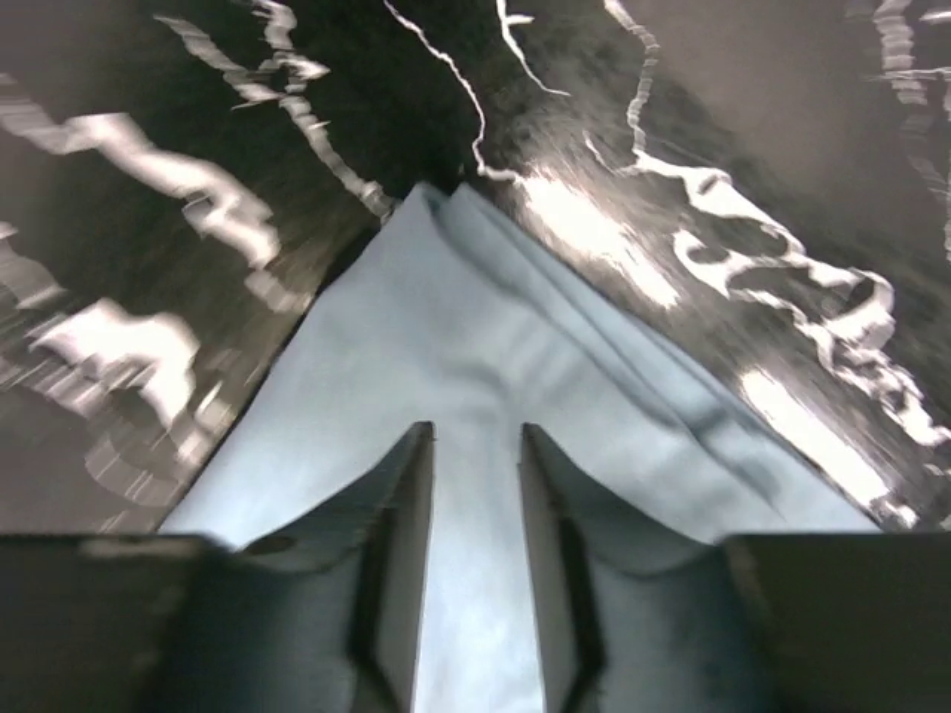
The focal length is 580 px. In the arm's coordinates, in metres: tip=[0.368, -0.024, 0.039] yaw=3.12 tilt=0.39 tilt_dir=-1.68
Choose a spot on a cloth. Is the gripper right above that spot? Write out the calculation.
Cloth: pixel (456, 327)
Spot straight below the gripper: (472, 380)
Error right in the image ~ -0.004 m
Error up in the image ~ 0.018 m
Image right, in the arm's axes = (cos(yaw), sin(yaw)) = (cos(3.12), sin(3.12)) = (-1.000, 0.022)
Image up, in the arm's axes = (-sin(yaw), cos(yaw)) = (-0.022, -1.000)
Move = error right * image right + error up * image up = -0.004 * (-1.000, 0.022) + 0.018 * (-0.022, -1.000) = (0.004, -0.018) m
Goal = tip + move = (0.368, -0.024) + (0.004, -0.018) = (0.372, -0.042) m
Length of the move = sqrt(0.004**2 + (-0.018)**2) = 0.018 m
Lined up (within 0.02 m)? 0.018 < 0.02, so yes
